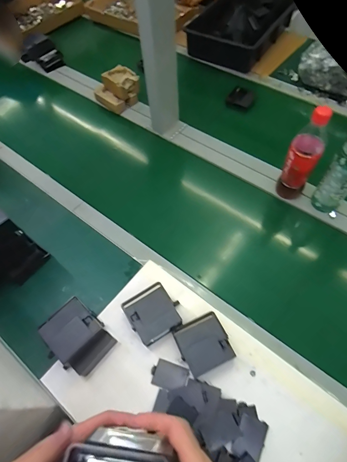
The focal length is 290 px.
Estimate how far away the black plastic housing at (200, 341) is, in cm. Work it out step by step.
Edge pixels: (190, 321), (215, 367)
Real size ≈ 10.2 cm
Apparent size = √((215 - 190)² + (367 - 321)²) = 52 px
Depth = focal length · real size / apparent size = 290 · 10.2 / 52 = 56.9 cm
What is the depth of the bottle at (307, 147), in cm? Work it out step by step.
Edge pixels: (329, 107), (280, 196)
Real size ≈ 22.3 cm
Apparent size = √((329 - 280)² + (196 - 107)²) = 102 px
Depth = focal length · real size / apparent size = 290 · 22.3 / 102 = 63.4 cm
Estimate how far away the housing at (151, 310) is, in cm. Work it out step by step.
Edge pixels: (133, 330), (178, 301)
Real size ≈ 10.5 cm
Apparent size = √((178 - 133)² + (330 - 301)²) = 54 px
Depth = focal length · real size / apparent size = 290 · 10.5 / 54 = 56.4 cm
